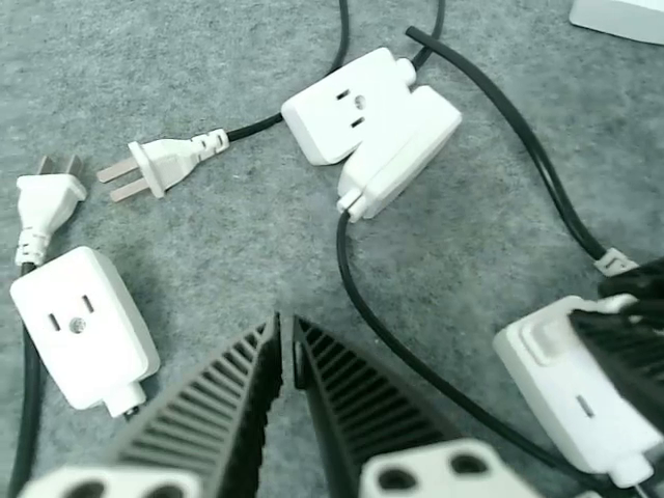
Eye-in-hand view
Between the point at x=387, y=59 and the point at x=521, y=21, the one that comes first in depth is the point at x=387, y=59.
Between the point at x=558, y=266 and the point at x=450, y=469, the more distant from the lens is the point at x=558, y=266.
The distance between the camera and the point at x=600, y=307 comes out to 13.7 centimetres.
